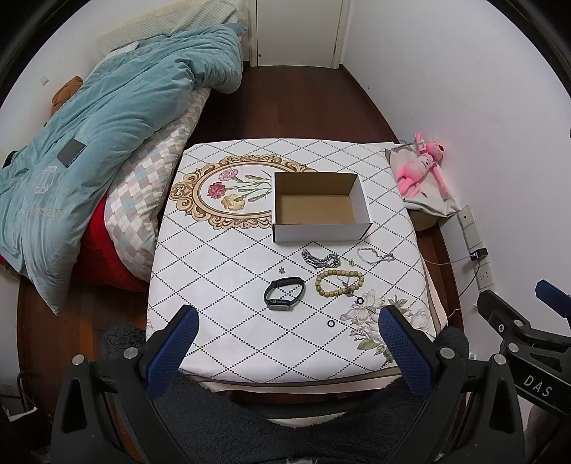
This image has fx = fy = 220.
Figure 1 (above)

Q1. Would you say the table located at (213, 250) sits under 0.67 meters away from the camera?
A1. yes

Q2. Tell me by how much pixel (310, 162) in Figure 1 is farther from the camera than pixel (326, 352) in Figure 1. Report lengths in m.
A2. 0.175 meters

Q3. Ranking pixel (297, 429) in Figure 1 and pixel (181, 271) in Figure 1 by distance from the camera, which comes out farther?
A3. pixel (181, 271) in Figure 1

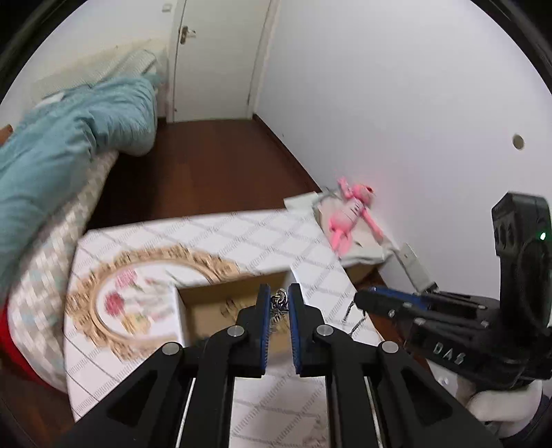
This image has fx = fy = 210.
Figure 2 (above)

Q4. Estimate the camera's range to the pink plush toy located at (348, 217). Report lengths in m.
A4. 0.853 meters

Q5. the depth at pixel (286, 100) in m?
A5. 1.405 meters

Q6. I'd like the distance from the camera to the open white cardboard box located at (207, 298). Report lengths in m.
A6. 0.301 meters

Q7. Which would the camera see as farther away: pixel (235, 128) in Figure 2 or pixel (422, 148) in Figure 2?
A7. pixel (235, 128) in Figure 2

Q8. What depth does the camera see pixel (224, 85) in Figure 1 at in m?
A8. 0.828 meters

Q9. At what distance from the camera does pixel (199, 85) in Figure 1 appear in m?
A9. 0.654 meters

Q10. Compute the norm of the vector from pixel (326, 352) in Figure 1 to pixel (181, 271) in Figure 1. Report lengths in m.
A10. 0.304 meters

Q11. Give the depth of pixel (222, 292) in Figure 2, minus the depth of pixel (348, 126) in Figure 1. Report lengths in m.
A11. -0.975 meters

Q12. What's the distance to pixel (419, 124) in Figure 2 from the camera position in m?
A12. 0.570 meters

